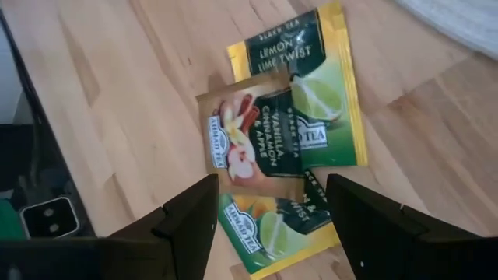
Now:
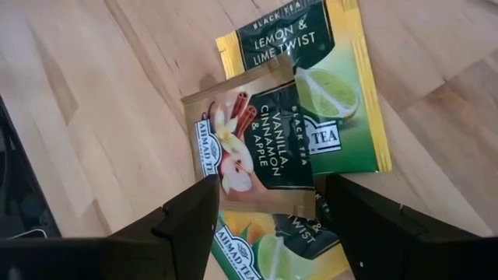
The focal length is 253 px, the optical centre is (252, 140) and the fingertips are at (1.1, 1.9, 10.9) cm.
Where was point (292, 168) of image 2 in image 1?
[287, 160]
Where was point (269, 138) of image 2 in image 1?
[269, 134]
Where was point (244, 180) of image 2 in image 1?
[247, 169]
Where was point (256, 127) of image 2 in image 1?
[258, 124]
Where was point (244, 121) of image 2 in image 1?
[249, 119]
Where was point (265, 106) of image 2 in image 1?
[266, 106]
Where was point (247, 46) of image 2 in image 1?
[253, 54]
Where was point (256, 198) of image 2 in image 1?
[257, 184]
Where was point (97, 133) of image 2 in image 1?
[118, 117]
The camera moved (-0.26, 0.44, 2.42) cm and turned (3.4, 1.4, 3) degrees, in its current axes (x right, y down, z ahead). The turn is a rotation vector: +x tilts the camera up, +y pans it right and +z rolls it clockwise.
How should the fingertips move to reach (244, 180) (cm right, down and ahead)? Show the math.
Match in image 1: (247, 169)
Lens distortion: small
Without the rotation = (247, 169) rotated by (-3.4, -1.4, -3) degrees = (243, 185)
Shift in y = 185 − 180 = 5 px, too small to triangulate
Depth by eye ≈ 12.6 cm
Right of the camera = (x − centre x) × depth ÷ focal length = (244 − 252) × 12.6 ÷ 253 = -0.4 cm
Down from the camera = (y − centre y) × depth ÷ focal length = (180 − 140) × 12.6 ÷ 253 = 2.0 cm
Offset = (right, down, depth) − fingertips = (-0.4, 2.0, 12.6) − (1.1, 1.9, 10.9) = (-1.5, 0.1, 1.7) cm
If I closed now, would that point be between the fingertips? no
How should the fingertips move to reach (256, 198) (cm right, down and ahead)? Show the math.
Match in image 1: (257, 184)
Lens distortion: small
Without the rotation = (257, 184) rotated by (-3.4, -1.4, -3) degrees = (254, 199)
Shift in x = 254 − 256 = -2 px, too small to triangulate
Depth by eye ≈ 12.4 cm
Right of the camera = (x − centre x) × depth ÷ focal length = (256 − 252) × 12.4 ÷ 253 = 0.2 cm
Down from the camera = (y − centre y) × depth ÷ focal length = (198 − 140) × 12.4 ÷ 253 = 2.8 cm
Offset = (right, down, depth) − fingertips = (0.2, 2.8, 12.4) − (1.1, 1.9, 10.9) = (-0.9, 0.9, 1.5) cm
If I closed now, would that point be between the fingertips? maybe
